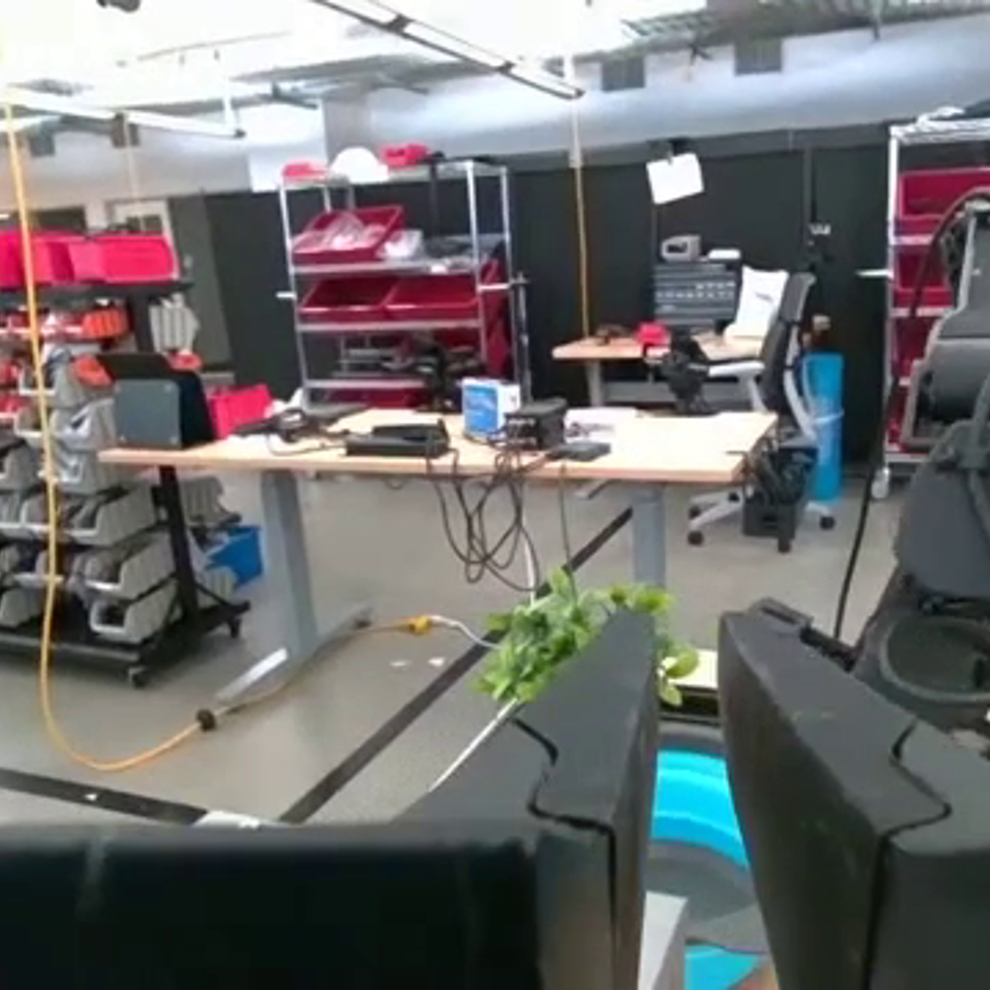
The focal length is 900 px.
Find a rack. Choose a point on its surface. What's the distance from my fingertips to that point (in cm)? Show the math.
Where the fingertips would meet: pixel (692, 660), depth ≈ 11.0 cm
Rack: pixel (397, 287), depth ≈ 479.3 cm
Ahead = object depth - fingertip depth = 479.3 - 11.0 = 468.3 cm
Right of the fingertips ≈ -115.2 cm
Down from the fingertips ≈ -118.6 cm
Straight-line distance = √(ahead² + right² + down²) = √(468.3² + (-115.2)² + (-118.6)²) = 496.6 cm
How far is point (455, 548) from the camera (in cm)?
382.8
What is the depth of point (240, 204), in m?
4.832
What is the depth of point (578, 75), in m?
4.698
